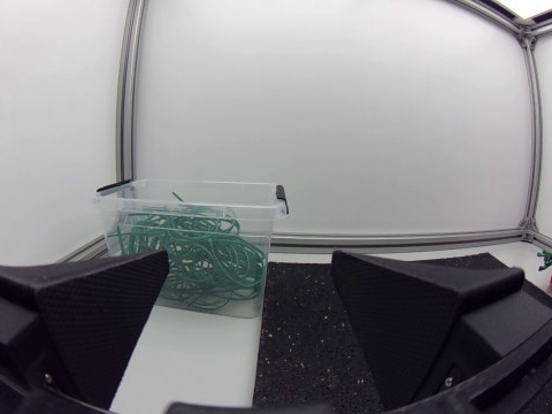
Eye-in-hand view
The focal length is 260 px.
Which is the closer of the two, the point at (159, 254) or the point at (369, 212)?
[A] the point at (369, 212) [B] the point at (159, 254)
[B]
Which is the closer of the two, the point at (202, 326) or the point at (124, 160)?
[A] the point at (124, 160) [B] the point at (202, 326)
[B]
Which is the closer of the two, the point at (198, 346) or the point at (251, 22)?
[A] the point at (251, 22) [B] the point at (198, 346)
[B]
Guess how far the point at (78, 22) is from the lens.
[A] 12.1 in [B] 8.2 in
[A]
